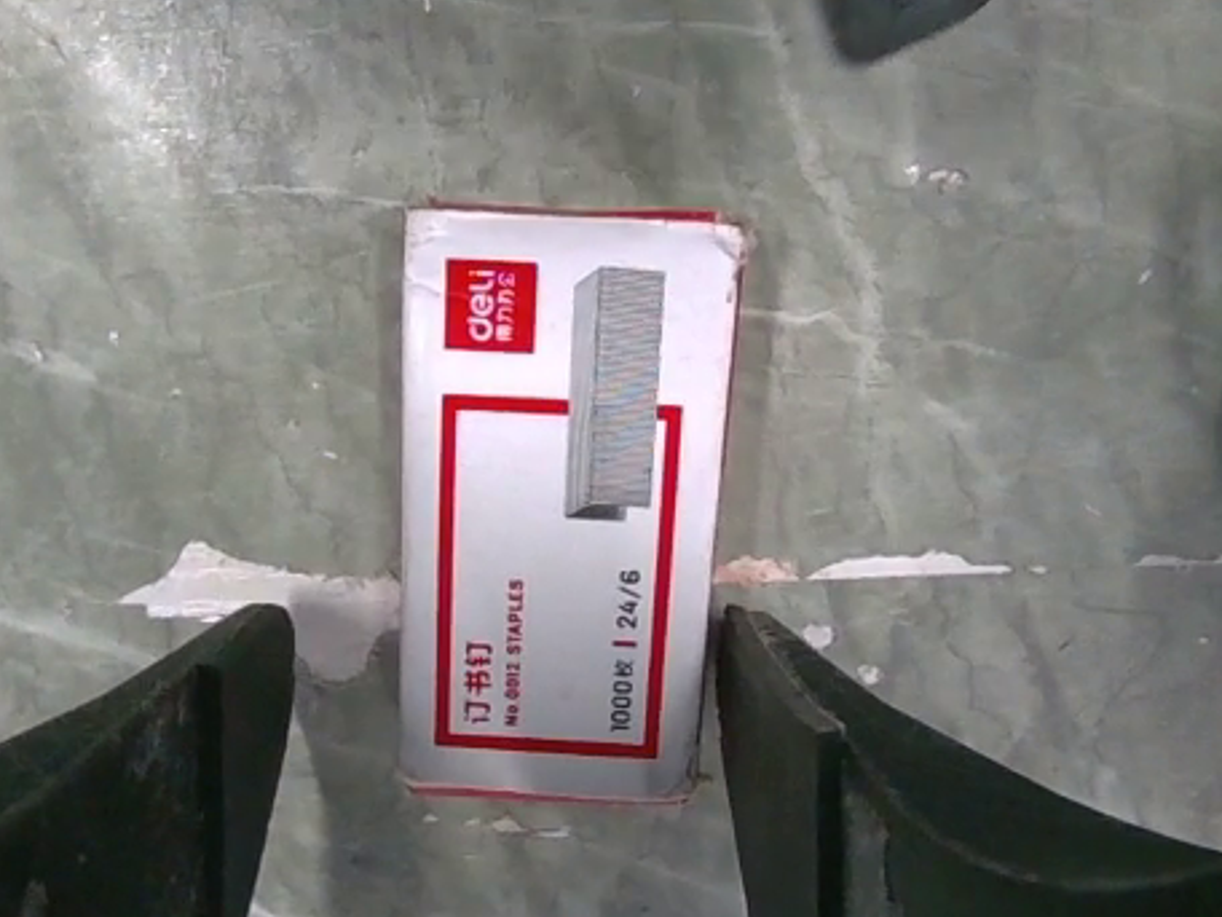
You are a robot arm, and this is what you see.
Q: How wide does the box near (569, 307) measure?
1) 37 mm
2) 56 mm
A: 1
Q: Let me know the length of the box near (569, 307).
1) 33 mm
2) 73 mm
3) 161 mm
4) 353 mm
A: 2
